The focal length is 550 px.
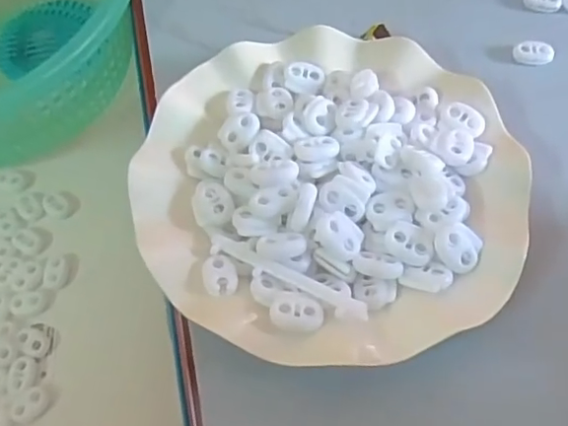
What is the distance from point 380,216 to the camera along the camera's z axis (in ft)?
0.81

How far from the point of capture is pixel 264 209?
0.24 m

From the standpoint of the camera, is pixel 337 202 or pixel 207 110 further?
pixel 207 110

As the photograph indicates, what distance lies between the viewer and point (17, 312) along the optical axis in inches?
13.14

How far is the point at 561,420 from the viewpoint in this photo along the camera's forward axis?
0.755 feet

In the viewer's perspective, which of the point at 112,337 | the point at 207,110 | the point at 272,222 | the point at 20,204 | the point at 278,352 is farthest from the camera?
the point at 20,204

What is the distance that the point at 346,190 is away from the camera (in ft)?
0.81

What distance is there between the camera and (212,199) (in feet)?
0.84

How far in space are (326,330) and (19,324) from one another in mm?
205

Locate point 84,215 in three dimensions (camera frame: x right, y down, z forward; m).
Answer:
(-0.134, 0.002, 0.369)

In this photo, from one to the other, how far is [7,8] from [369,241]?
0.40 meters

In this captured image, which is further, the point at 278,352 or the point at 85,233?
the point at 85,233

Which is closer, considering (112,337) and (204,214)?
(204,214)

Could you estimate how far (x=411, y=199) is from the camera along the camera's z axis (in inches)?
9.94

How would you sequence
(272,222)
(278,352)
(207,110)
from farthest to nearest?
(207,110) > (272,222) > (278,352)

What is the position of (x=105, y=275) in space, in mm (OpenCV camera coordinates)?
(-113, 39, 347)

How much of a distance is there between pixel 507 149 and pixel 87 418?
0.27m

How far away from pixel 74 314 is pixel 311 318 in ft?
0.58

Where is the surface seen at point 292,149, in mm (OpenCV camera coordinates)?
(4, -30, 262)

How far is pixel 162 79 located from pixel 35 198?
0.419ft

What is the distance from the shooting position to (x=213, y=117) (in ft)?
0.96

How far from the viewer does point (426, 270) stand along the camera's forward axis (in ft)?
0.79

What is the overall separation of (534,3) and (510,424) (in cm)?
25.3
